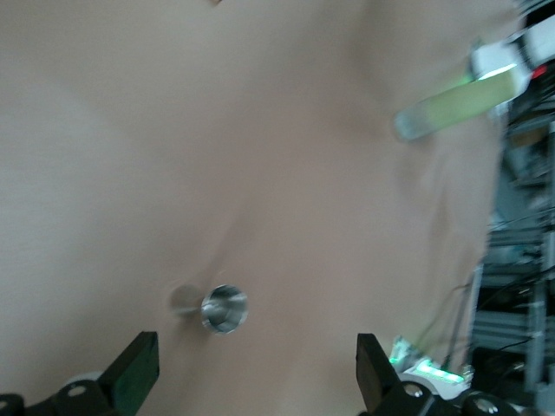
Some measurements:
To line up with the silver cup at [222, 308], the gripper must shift left.
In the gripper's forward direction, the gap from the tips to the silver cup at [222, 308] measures 0.280 m.
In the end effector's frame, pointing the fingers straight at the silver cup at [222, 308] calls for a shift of 0.068 m left and 0.092 m down.
